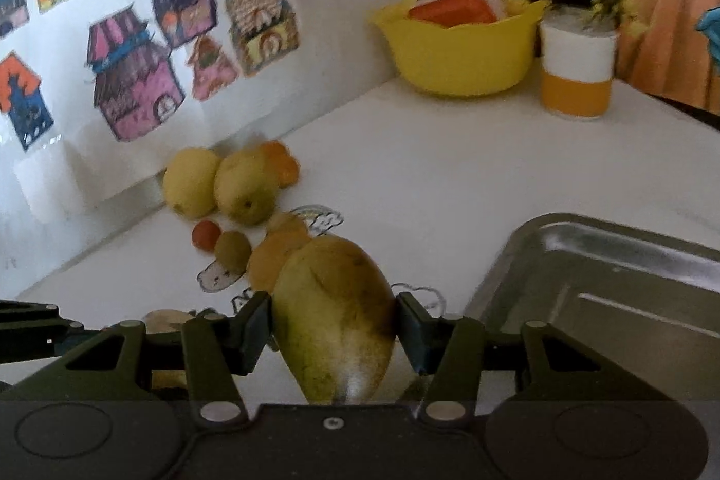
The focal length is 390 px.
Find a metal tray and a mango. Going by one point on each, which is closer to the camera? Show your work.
Metal tray: pixel (638, 291), depth: about 17.0 cm
Mango: pixel (336, 317), depth: about 11.8 cm
Compare the depths: 11.8 < 17.0
Closer to the camera: mango
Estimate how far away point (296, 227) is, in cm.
25.9
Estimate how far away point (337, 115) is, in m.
0.437
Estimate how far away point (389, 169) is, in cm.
32.9
